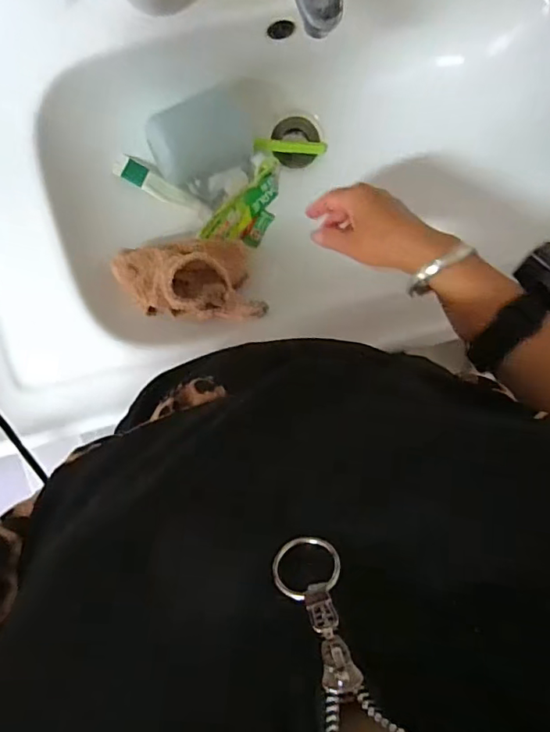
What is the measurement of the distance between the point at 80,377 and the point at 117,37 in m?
0.347

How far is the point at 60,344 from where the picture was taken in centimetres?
54.4

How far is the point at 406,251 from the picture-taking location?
1.425ft

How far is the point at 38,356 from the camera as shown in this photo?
1.747 ft

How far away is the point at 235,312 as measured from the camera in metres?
0.571

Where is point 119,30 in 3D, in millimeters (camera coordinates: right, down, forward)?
(-157, -338, 528)

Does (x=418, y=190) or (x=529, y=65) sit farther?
(x=418, y=190)

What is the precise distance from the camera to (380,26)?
0.569m

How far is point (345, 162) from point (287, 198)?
82 mm

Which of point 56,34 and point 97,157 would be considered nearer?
point 56,34

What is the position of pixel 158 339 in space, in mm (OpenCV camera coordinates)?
(-125, -29, 563)

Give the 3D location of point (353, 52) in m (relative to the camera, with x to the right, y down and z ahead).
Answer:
(0.088, -0.351, 0.588)

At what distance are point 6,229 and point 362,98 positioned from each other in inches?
16.36

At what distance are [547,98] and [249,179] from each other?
32.0 cm

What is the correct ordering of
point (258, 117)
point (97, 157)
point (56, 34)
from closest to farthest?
point (56, 34) < point (97, 157) < point (258, 117)

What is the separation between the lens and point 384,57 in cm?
58.1

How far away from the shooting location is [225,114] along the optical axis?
2.025ft

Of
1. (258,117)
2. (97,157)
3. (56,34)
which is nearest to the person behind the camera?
(56,34)

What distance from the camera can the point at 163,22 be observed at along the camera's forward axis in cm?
53.1

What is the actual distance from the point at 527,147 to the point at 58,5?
48.7 centimetres

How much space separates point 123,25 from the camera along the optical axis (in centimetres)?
52.7

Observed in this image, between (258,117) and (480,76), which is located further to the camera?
(258,117)

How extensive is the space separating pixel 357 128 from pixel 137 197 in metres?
0.269
